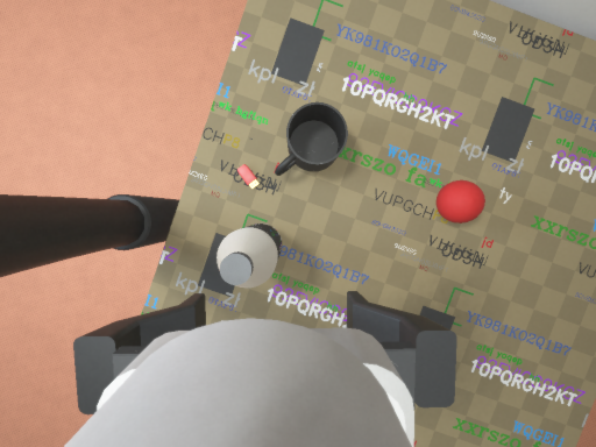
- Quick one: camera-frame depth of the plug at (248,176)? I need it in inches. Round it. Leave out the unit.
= 19
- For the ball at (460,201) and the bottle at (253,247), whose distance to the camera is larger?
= ball
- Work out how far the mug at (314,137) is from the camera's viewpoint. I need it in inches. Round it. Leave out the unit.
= 19
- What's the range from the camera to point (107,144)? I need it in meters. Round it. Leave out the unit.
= 1.26
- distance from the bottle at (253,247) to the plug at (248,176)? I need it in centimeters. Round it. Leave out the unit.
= 20
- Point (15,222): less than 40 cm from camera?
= Yep.
